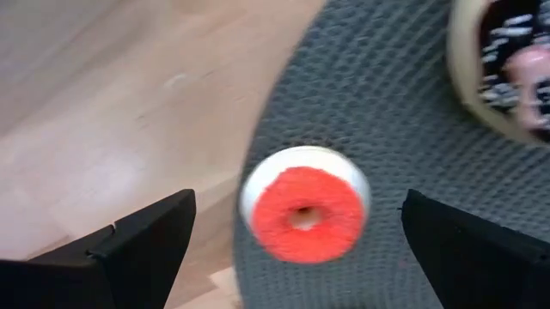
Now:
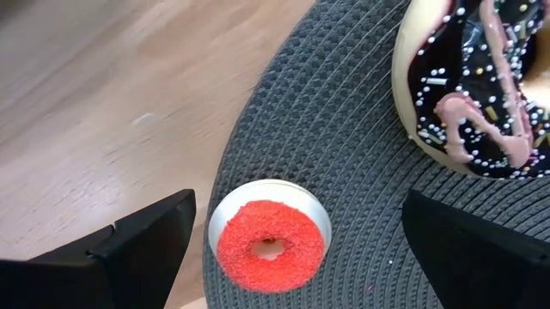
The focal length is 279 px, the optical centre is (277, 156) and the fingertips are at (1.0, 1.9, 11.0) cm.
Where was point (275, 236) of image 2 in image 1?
[313, 204]
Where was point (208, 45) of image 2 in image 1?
out of view
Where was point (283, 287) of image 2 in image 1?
[318, 258]
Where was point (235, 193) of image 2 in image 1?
[271, 160]
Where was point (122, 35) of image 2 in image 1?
out of view
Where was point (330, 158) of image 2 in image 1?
[371, 126]
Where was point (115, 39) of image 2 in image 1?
out of view
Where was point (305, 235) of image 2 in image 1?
[345, 204]
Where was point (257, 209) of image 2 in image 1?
[296, 175]
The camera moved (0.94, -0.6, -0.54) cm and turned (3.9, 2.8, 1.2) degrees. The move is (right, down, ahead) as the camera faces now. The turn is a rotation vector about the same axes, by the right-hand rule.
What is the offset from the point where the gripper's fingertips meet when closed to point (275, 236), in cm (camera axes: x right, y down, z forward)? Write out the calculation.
In image 1: (313, 204)
Lens distortion: small
With the camera's turn undone = (313, 204) rotated by (-3.9, -2.8, -1.2) degrees = (301, 223)
Parallax in x = 301 - 275 = 26 px
Pixels from centre = 301 - 277 = 24 px
Depth = (focal length * move right - pixels from centre * move ahead) / parallax = (279 * 0.94 - 24 * (-0.54)) / 26 = (262.26 - (-12.96)) / 26 = 275.22 / 26 = 10.6 cm
Right of the camera = (x - centre x) * depth / focal length = (275 - 277) * 10.6 / 279 = -0.1 cm
Down from the camera = (y - centre y) * depth / focal length = (236 - 156) * 10.6 / 279 = 3.0 cm
From the fingertips = (right, down, depth) - fingertips = (-0.1, 3.0, 10.6) - (1.0, 1.9, 11.0) = (-1.1, 1.1, -0.4) cm
Between the fingers? yes
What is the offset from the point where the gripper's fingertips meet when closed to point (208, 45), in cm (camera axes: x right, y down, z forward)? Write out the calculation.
In image 1: out of view, so can't triangulate
Depth ~ 10.3 cm
Right of the camera = (x - centre x) * depth / focal length = (208 - 277) * 10.3 / 279 = -2.5 cm
Down from the camera = (y - centre y) * depth / focal length = (45 - 156) * 10.3 / 279 = -4.1 cm
From the fingertips = (right, down, depth) - fingertips = (-2.5, -4.1, 10.3) - (1.0, 1.9, 11.0) = (-3.5, -6.0, -0.7) cm
Between the fingers? no
